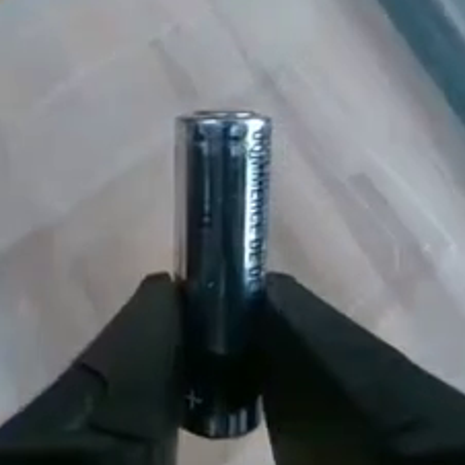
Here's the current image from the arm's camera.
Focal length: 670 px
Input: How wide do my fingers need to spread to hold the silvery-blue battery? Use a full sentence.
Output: The real width of the silvery-blue battery is roughly 0.013 m.
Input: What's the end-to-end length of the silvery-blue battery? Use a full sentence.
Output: The physical length of the silvery-blue battery comes to roughly 0.048 m.
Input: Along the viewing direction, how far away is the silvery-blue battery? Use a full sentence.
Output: The image puts the silvery-blue battery at a depth of 0.094 m.
